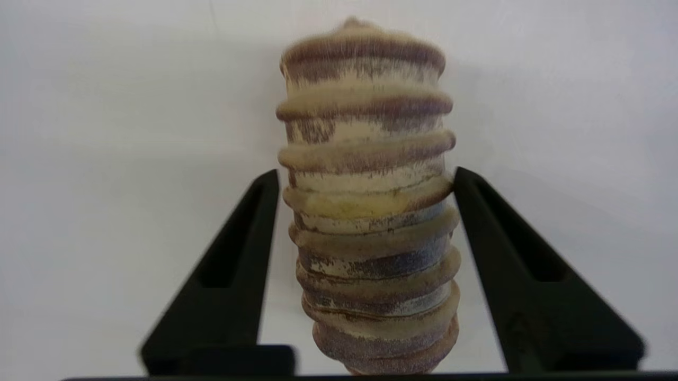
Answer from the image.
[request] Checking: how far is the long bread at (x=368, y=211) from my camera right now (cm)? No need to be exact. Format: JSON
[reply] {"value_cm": 11}
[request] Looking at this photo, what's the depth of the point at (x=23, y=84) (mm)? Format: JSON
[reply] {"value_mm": 161}
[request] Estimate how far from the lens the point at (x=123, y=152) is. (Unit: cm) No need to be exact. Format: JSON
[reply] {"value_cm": 17}
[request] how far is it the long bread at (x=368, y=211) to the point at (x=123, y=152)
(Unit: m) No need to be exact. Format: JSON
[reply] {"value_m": 0.13}
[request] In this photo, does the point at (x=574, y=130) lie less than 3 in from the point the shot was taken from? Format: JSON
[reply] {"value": false}
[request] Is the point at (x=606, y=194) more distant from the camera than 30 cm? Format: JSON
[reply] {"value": false}
